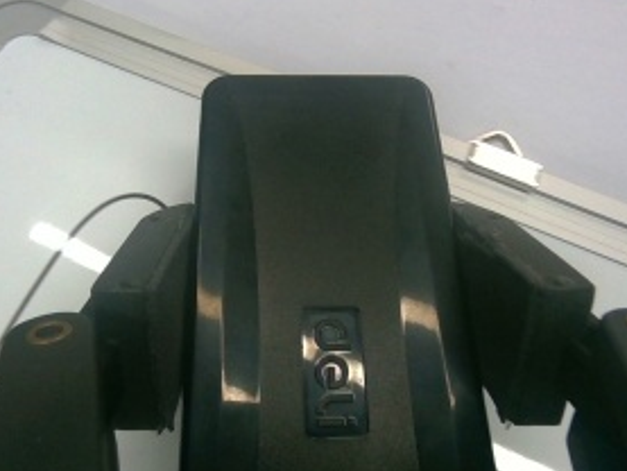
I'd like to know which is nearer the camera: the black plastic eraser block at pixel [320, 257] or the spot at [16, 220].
The black plastic eraser block at pixel [320, 257]

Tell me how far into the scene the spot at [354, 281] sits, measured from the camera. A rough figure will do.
8 cm

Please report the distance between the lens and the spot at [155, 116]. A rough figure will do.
13 cm

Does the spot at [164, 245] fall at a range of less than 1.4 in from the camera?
No

